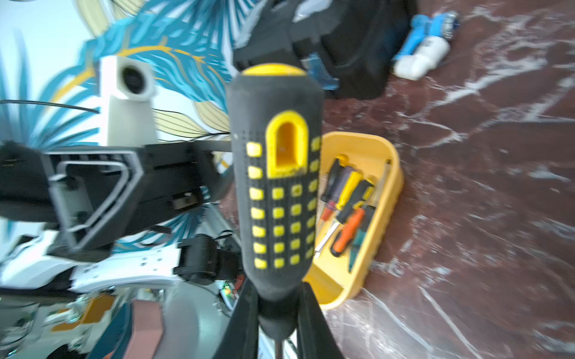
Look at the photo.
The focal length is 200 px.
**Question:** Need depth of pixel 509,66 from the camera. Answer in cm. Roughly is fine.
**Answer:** 27 centimetres

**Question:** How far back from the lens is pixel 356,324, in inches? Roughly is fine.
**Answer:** 11 inches

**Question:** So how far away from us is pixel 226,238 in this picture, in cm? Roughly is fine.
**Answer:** 58 centimetres

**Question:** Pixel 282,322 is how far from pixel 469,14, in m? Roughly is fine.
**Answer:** 0.49 metres

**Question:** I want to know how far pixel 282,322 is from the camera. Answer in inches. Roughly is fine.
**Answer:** 3 inches

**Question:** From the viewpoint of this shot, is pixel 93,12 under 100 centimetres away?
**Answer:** yes

